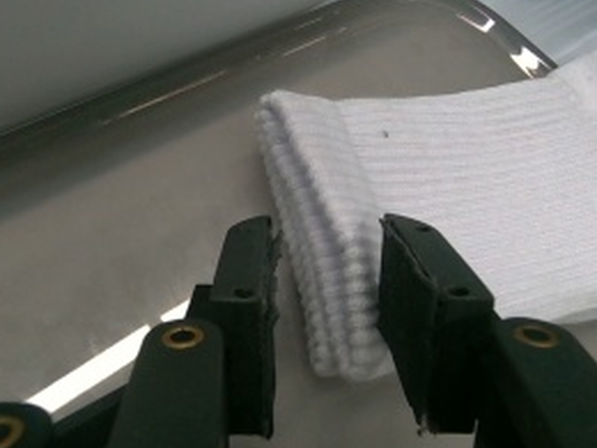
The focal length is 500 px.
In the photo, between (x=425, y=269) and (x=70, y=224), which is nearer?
(x=425, y=269)

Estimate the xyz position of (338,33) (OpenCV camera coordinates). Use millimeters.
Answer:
(14, -66, 174)

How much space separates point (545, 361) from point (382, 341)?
0.037 m

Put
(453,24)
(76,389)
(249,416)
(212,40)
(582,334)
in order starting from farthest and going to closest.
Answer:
(453,24)
(212,40)
(582,334)
(76,389)
(249,416)

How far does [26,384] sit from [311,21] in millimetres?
139

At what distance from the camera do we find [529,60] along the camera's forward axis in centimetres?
18.6

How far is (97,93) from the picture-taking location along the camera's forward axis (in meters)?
0.137

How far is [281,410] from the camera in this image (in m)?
0.112

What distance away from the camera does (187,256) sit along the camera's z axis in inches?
4.93

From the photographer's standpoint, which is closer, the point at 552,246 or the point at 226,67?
the point at 552,246

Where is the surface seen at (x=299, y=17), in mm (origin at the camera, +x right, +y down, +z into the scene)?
(0, -70, 170)

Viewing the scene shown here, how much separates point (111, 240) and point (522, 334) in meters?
0.096

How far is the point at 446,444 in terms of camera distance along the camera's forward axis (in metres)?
0.115

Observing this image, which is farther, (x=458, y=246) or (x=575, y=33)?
(x=575, y=33)

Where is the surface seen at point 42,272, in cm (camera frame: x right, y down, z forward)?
(-6.1, 1.1, 11.6)

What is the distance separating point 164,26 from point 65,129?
39 millimetres

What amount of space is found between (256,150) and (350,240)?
0.055 meters

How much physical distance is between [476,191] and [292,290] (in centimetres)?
5.6

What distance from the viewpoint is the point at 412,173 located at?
12.6 cm

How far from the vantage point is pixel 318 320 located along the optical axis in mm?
101

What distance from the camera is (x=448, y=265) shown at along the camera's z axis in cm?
7.6

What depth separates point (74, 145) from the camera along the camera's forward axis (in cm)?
13.4

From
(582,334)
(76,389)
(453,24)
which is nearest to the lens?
(76,389)
